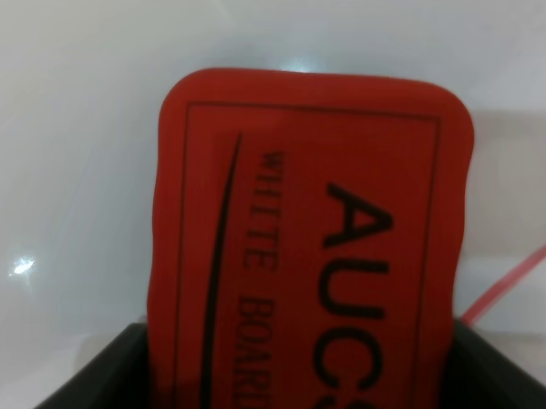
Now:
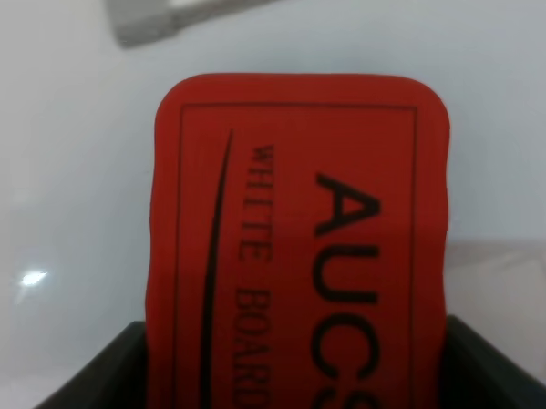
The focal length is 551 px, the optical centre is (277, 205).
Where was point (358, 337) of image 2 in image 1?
moved
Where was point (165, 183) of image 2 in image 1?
moved
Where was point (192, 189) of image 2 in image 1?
moved
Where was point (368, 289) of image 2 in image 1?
moved
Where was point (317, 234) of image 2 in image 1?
moved
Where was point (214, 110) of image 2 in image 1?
moved
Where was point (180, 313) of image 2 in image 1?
moved
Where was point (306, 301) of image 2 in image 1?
moved
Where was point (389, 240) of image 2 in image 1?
moved
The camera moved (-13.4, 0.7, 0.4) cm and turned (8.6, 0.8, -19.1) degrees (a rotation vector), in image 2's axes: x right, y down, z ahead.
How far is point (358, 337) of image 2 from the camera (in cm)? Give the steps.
Match in image 1: it moved, so can't triangulate
Depth ≈ 9.2 cm
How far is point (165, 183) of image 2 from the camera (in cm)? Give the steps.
Match in image 1: it moved, so can't triangulate
Depth ≈ 9.3 cm
